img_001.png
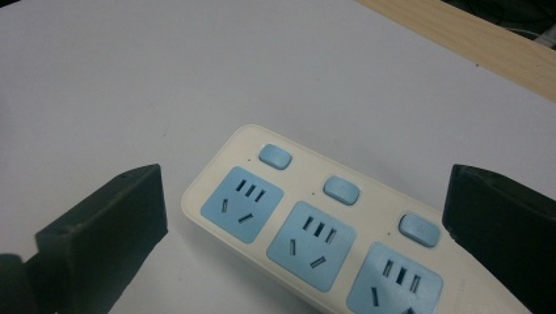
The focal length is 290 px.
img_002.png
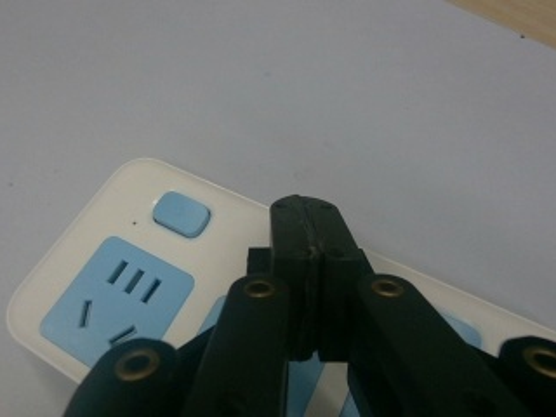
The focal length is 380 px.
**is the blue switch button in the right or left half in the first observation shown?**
right

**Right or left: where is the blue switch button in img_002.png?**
left

